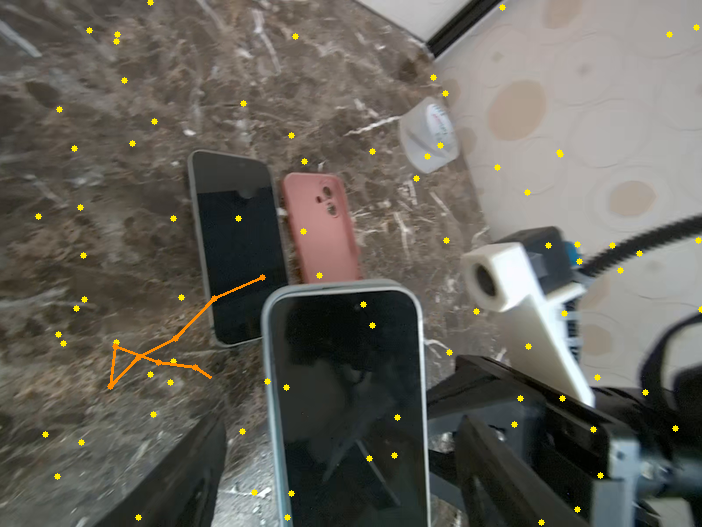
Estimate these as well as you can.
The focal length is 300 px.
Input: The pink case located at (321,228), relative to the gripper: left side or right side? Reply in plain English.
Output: The answer is left.
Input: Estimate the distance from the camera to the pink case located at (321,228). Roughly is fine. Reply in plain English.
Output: The camera is 31 centimeters from the pink case located at (321,228).
